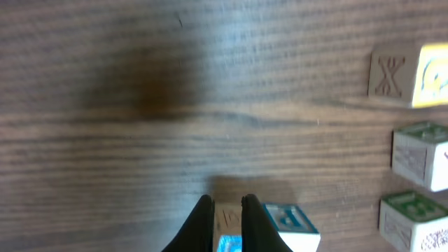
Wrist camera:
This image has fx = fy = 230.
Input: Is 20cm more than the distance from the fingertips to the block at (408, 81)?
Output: Yes.
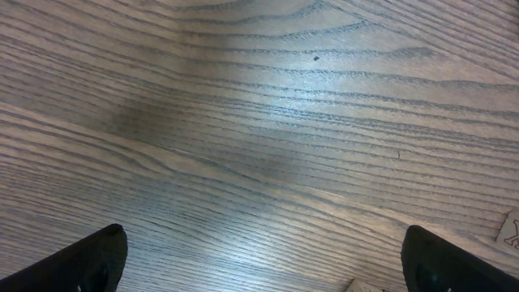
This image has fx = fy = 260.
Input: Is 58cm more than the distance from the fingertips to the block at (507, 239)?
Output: Yes.
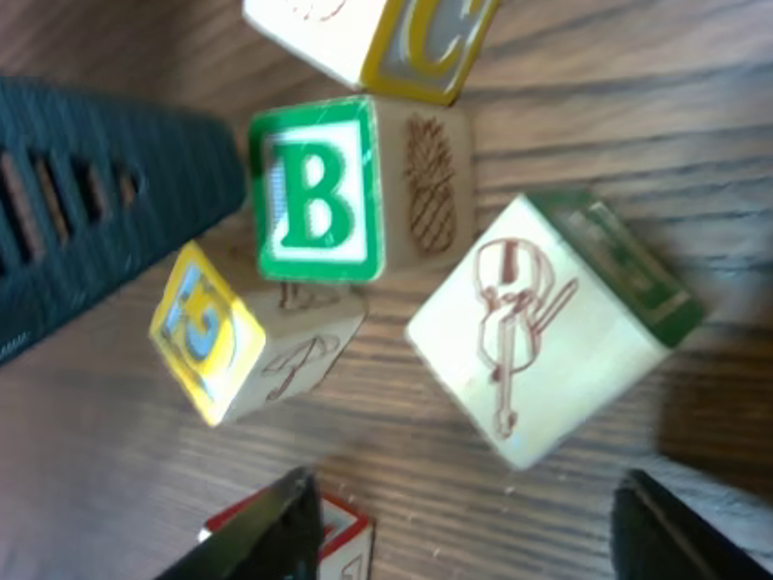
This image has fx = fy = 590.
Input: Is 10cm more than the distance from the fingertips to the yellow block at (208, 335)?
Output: Yes.
